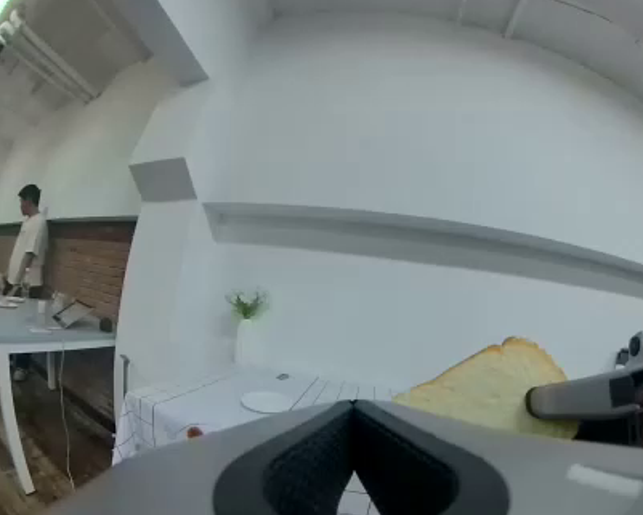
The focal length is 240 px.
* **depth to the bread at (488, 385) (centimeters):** 14.5
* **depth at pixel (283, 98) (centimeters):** 117.5
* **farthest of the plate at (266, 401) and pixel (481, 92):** pixel (481, 92)
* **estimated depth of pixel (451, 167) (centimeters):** 91.7
